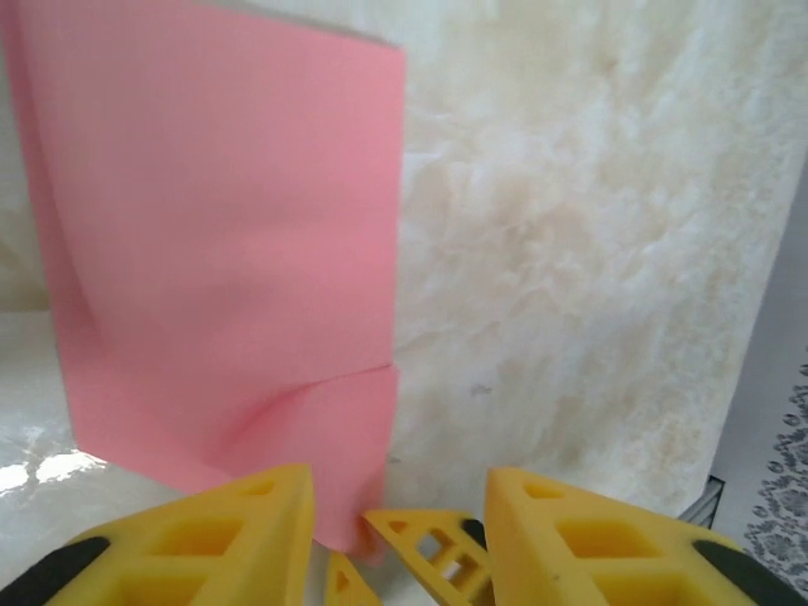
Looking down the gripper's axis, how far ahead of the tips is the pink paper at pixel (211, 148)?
54 millimeters forward.
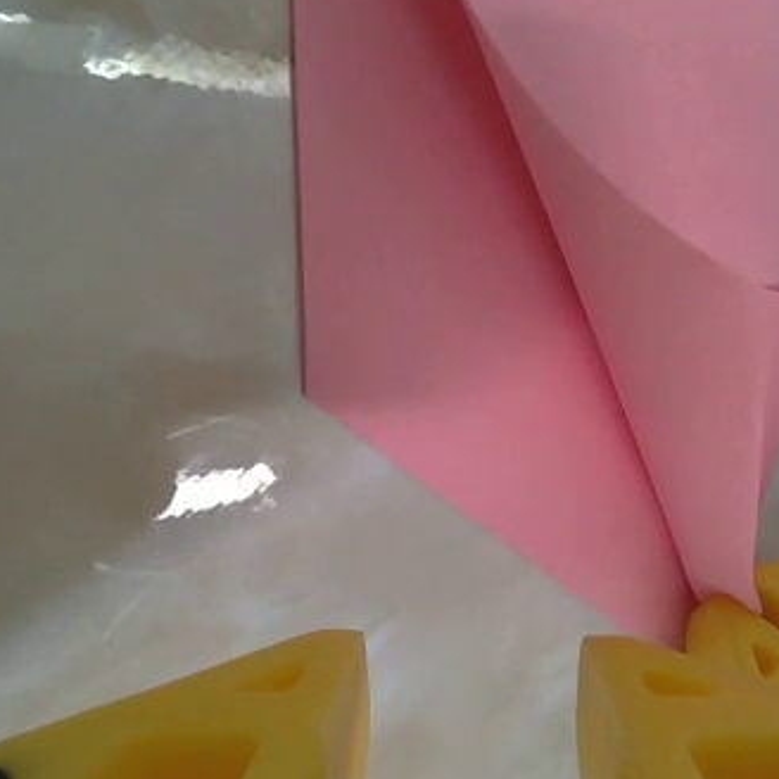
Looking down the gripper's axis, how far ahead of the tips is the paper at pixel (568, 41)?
51 millimeters forward.
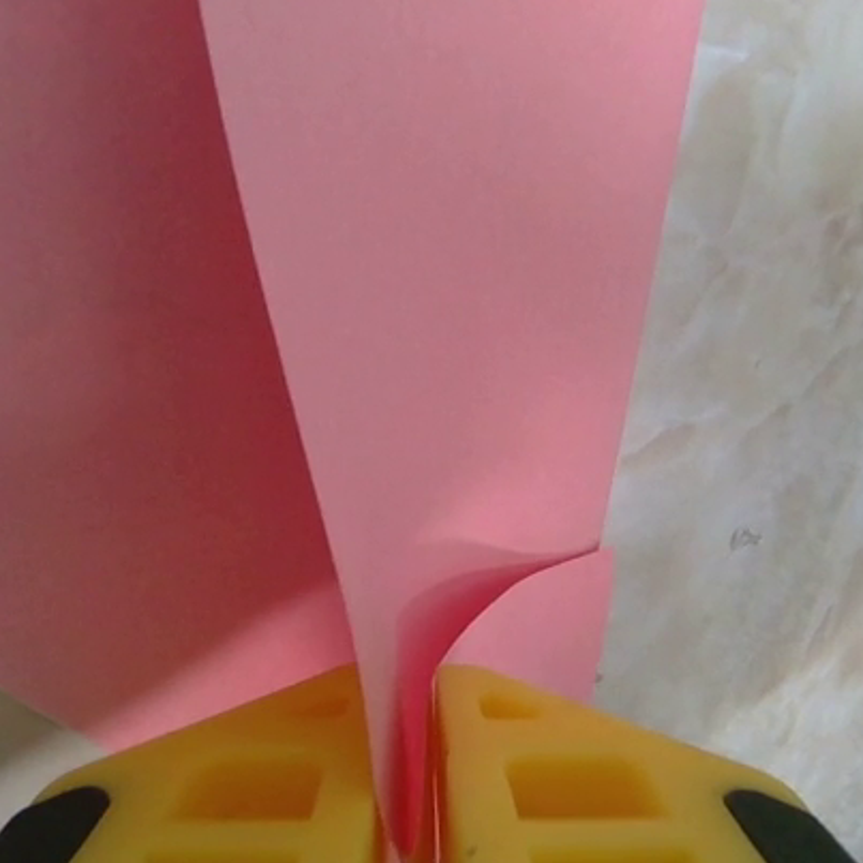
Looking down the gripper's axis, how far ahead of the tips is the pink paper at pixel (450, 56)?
32 millimeters forward.
